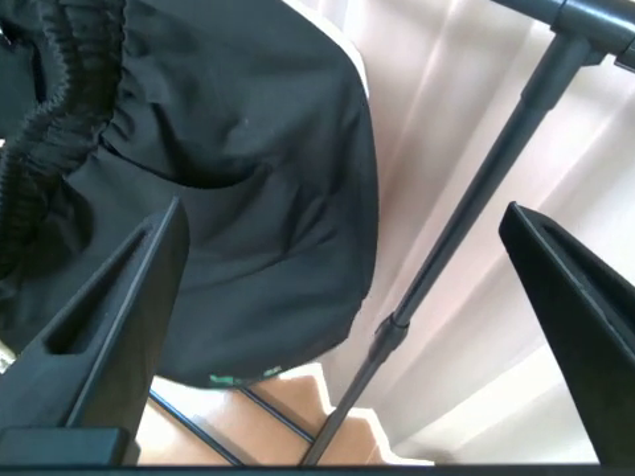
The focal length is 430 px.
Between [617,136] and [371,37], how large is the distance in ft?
0.956

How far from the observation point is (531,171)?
52.6 centimetres

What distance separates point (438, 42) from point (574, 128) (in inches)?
6.94

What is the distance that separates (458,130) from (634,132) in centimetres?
18.1

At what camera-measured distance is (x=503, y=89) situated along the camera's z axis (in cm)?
46.9

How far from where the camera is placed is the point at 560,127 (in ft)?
1.544

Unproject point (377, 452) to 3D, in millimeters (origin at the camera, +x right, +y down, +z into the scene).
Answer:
(166, 591, 1171)

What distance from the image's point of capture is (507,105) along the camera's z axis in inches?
18.90

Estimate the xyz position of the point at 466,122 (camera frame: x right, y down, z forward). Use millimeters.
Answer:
(182, -142, 521)

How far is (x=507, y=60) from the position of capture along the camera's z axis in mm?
446

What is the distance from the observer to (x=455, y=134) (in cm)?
54.0

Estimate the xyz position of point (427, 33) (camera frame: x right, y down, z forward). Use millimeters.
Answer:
(122, -225, 468)

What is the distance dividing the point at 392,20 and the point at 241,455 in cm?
105.2

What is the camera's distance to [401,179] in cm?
63.8

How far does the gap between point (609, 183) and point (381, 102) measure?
11.22 inches

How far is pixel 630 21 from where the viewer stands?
211mm

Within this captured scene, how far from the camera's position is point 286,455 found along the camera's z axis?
3.674 feet
